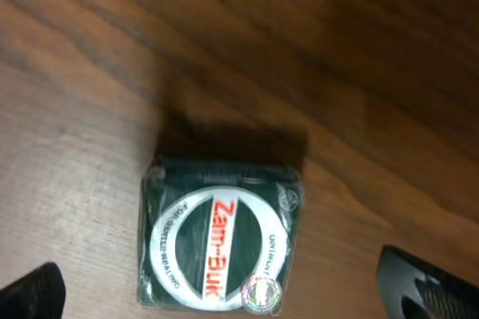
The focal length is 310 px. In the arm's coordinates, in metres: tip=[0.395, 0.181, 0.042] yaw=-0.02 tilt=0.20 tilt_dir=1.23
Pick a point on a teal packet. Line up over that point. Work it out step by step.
Teal packet: at (221, 206)
Where the gripper would land: (207, 244)
Error right in the image ≈ 0.005 m
Error up in the image ≈ 0.015 m
Image right, in the arm's axes = (cos(yaw), sin(yaw)) = (cos(-0.02), sin(-0.02)) = (1.000, -0.020)
Image up, in the arm's axes = (-sin(yaw), cos(yaw)) = (0.020, 1.000)
Move = error right × image right + error up × image up = 0.005 × (1.000, -0.020) + 0.015 × (0.020, 1.000) = (0.005, 0.015) m
Goal = tip + move = (0.395, 0.181) + (0.005, 0.015) = (0.400, 0.196) m
Distance to move = √(0.005² + 0.015²) = 0.016 m
Lined up to begin with (within 0.02 m)? 0.016 < 0.02, so yes
